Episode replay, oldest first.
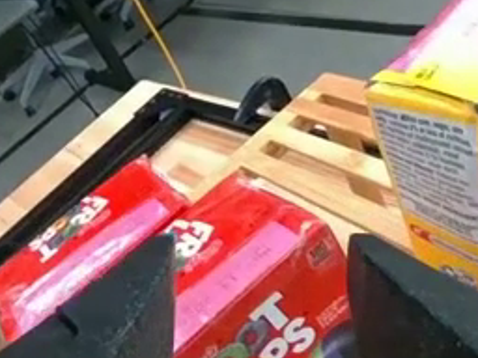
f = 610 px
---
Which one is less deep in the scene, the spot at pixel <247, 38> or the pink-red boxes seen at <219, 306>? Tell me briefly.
That's the pink-red boxes seen at <219, 306>.
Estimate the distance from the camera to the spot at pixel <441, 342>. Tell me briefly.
Around 7 centimeters.
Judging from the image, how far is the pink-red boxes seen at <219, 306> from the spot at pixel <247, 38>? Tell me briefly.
My estimate is 278 centimeters.
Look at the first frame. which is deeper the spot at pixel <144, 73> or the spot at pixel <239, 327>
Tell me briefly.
The spot at pixel <144, 73> lies farther out.
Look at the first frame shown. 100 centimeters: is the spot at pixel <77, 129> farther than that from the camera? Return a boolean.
True
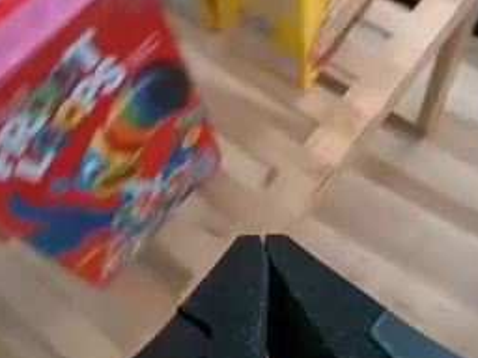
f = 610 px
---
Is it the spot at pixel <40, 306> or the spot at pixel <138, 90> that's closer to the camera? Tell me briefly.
The nearer one is the spot at pixel <138, 90>.
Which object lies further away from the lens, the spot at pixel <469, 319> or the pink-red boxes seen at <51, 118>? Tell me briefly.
I'd go with the spot at pixel <469, 319>.
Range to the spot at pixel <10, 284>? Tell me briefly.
That's 24 centimeters.
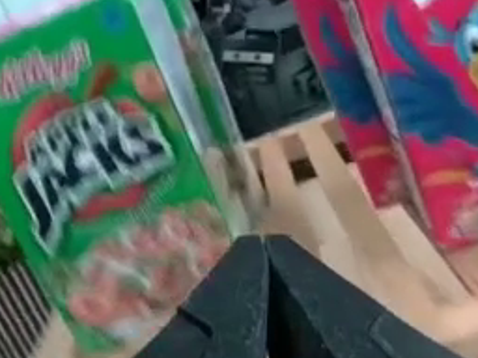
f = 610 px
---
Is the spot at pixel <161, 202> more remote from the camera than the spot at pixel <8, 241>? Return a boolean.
False
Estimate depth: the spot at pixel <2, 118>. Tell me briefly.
That's 20 centimeters.
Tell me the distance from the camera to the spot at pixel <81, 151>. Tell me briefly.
It's 20 centimeters away.
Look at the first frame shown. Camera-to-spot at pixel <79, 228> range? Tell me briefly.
Estimated at 19 centimeters.
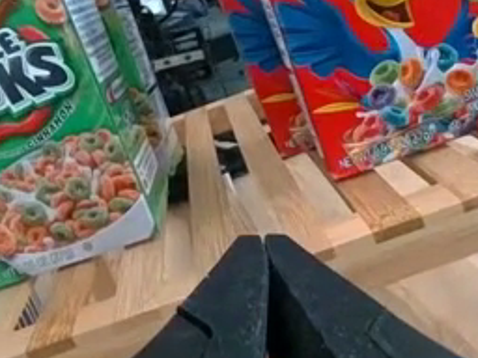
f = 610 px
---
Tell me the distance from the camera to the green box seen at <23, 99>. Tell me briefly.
Its depth is about 20 centimeters.
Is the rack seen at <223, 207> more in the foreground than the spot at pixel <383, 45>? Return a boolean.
False
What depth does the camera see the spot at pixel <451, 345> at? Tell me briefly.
Somewhere near 37 centimeters.
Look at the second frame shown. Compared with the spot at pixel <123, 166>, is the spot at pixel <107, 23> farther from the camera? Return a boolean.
False
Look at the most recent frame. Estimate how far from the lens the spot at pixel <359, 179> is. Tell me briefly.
I'd say 22 centimeters.
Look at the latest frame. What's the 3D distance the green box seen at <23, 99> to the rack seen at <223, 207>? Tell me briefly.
I'd say 8 centimeters.
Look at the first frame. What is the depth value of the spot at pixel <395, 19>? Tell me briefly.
244 centimeters, roughly.
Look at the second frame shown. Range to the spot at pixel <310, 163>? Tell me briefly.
Its depth is about 25 centimeters.
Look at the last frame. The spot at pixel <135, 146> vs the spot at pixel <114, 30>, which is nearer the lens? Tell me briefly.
Pretty sure it's the spot at pixel <135, 146>.
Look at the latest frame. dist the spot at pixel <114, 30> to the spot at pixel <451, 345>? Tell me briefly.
My estimate is 27 centimeters.
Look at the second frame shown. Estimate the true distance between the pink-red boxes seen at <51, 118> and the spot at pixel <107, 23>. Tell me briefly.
I get 3 centimeters.
